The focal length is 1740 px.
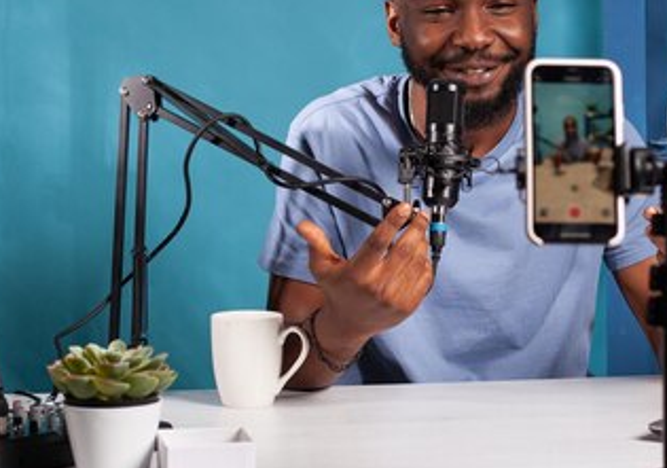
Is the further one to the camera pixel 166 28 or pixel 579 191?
pixel 166 28

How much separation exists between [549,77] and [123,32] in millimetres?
1884

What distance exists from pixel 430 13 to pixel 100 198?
37.1 inches

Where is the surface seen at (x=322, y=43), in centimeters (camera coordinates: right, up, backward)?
(-2, 36, -328)

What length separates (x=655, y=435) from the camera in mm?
1867

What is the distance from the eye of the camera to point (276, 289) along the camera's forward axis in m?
2.42

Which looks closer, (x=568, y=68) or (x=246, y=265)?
(x=568, y=68)

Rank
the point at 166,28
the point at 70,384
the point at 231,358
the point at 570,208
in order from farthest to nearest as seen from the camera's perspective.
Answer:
the point at 166,28
the point at 231,358
the point at 70,384
the point at 570,208

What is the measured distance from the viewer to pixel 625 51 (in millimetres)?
3022

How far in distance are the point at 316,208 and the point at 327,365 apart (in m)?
0.40

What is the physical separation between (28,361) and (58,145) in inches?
16.2

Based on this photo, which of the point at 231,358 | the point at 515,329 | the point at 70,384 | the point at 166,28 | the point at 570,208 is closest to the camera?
the point at 570,208

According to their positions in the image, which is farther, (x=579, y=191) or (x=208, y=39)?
(x=208, y=39)

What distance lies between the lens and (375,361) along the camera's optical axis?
2.51 meters

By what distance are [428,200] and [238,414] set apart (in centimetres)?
36

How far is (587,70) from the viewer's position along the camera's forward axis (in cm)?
144

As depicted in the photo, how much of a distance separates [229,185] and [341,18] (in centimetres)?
38

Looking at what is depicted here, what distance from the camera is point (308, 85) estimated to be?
3283 mm

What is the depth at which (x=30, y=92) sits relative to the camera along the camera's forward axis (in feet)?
10.5

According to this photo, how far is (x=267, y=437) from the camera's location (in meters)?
1.90

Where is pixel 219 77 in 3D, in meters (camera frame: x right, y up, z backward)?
(-0.21, 0.29, -3.26)

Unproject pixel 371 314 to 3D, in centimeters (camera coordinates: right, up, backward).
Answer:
(4, -9, -201)

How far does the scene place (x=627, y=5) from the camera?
119 inches
